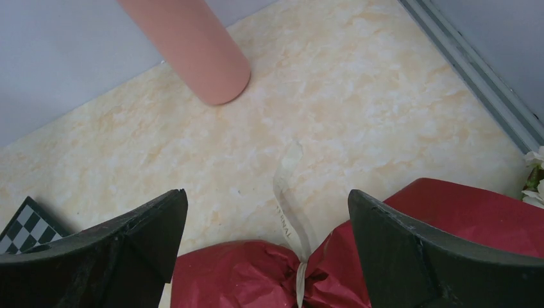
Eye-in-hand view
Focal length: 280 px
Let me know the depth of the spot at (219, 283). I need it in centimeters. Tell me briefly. The range from the camera to the spot at (219, 283) is 34.4 cm.
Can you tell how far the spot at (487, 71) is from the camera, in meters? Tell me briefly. The spot at (487, 71) has a depth from the camera of 0.409 m.
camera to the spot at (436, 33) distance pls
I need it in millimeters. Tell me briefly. The range from the camera to the spot at (436, 33) is 458 mm.
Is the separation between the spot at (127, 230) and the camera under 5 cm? No
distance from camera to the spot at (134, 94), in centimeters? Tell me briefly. Relative to the camera, the spot at (134, 94) sits at a depth of 66.2 cm.
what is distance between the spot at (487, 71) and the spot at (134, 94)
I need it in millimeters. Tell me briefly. Straight-line distance, the spot at (487, 71) to the spot at (134, 94): 700 mm.
